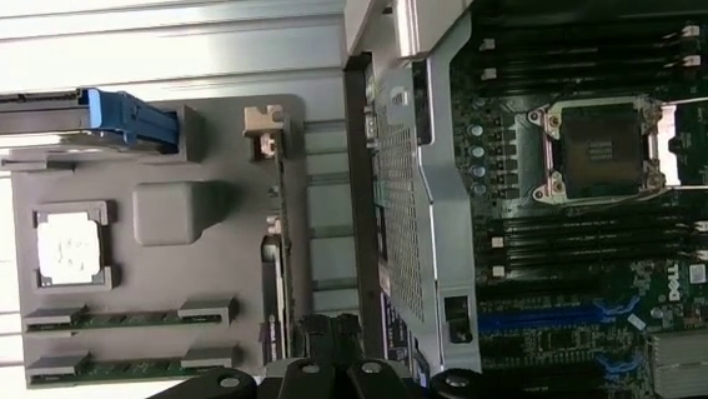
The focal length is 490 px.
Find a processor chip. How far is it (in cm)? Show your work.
Location: (601, 136)
Edge pixels: (599, 105), (604, 195)
Apparent size = sqrt((604 - 599)**2 + (195 - 105)**2) = 90 px
Real size ~ 6.5 cm
Depth = focal length * real size / apparent size = 490 * 6.5 / 90 = 35.4 cm
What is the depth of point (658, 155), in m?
0.346
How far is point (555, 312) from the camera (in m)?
0.353
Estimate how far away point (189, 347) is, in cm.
36.3
